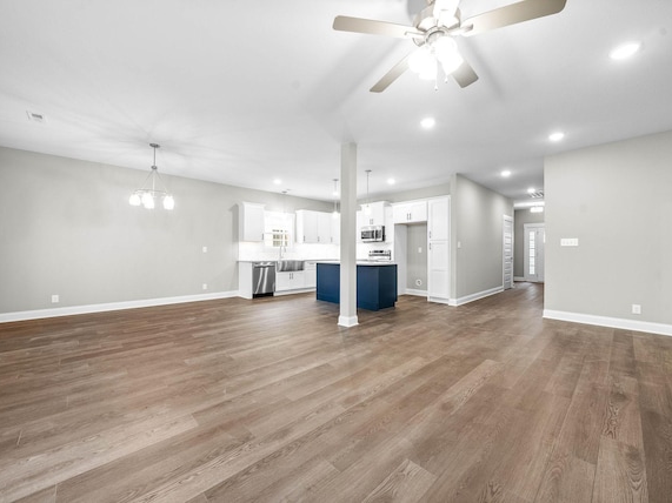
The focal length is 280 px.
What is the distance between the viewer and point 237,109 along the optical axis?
3332 mm

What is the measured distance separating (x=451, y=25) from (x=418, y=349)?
2958 millimetres

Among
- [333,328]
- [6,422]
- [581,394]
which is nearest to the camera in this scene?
[6,422]

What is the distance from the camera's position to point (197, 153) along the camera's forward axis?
4.80 meters

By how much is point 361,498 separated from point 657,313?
509cm

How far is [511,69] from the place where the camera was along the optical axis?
102 inches

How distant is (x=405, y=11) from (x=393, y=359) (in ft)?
9.84

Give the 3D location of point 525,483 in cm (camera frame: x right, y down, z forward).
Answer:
(92, 114, 139)

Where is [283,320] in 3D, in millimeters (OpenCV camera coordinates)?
(-870, 1130, 4633)

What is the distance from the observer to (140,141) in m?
4.29

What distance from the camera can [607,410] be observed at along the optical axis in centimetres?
204

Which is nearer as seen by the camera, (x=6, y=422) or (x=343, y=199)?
(x=6, y=422)

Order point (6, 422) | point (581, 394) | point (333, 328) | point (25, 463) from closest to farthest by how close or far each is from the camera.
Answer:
point (25, 463)
point (6, 422)
point (581, 394)
point (333, 328)

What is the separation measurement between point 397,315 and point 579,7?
13.8 ft

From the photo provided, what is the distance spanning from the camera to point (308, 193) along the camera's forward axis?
7987mm

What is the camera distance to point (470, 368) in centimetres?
275

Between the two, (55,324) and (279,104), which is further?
(55,324)

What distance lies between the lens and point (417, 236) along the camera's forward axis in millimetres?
7710

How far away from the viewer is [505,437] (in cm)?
173

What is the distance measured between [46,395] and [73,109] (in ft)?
10.1

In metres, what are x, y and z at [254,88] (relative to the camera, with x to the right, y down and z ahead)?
(-0.84, -1.67, 2.91)

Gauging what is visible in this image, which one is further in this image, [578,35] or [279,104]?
[279,104]

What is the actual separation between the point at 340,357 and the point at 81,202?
5.45 m
